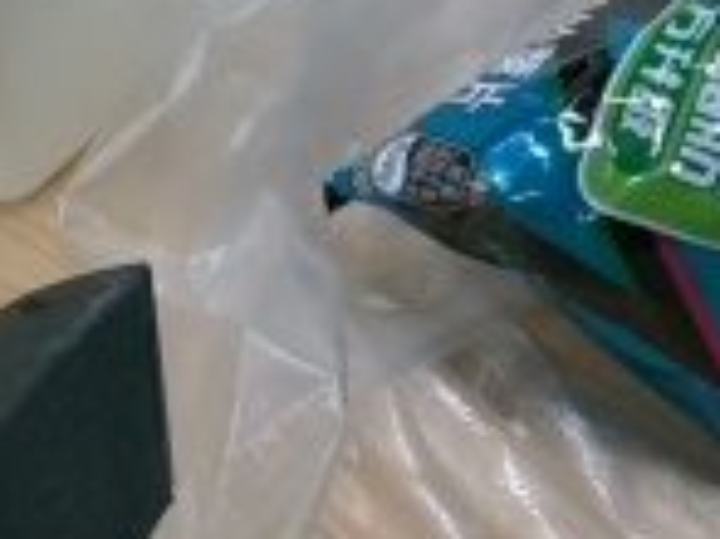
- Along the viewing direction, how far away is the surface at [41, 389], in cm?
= 7.8
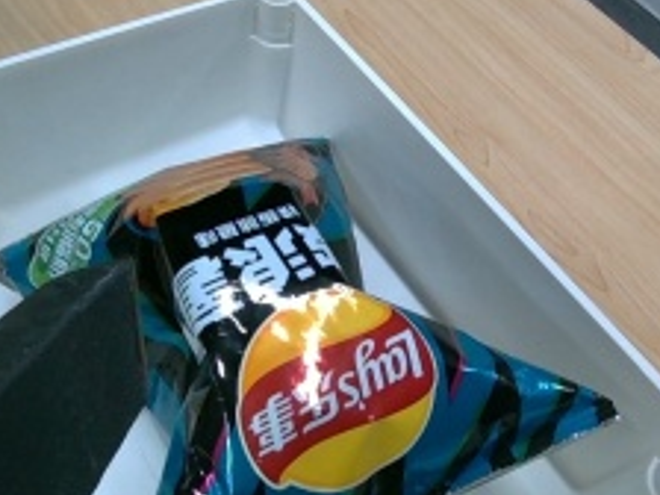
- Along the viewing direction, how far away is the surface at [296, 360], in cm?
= 17.7
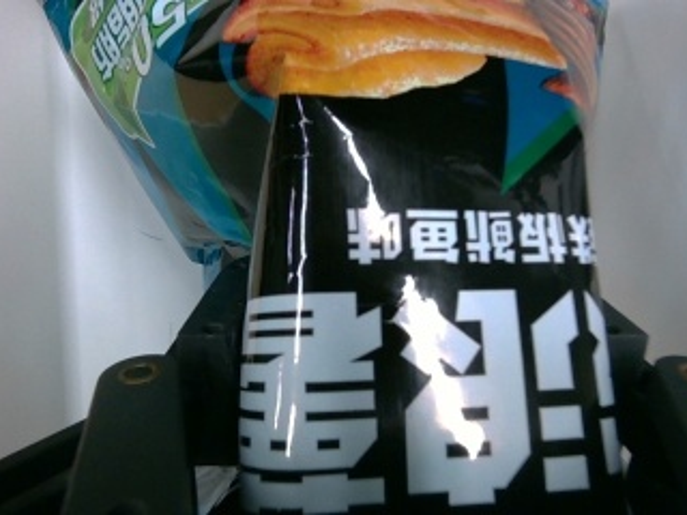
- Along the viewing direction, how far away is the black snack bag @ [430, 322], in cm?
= 6.1
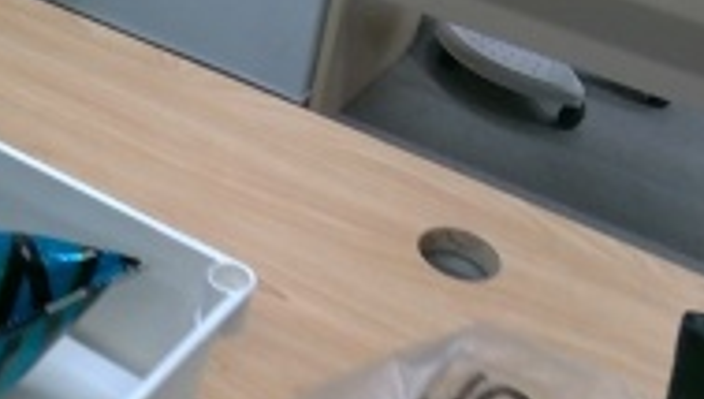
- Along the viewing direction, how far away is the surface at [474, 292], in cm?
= 47.0
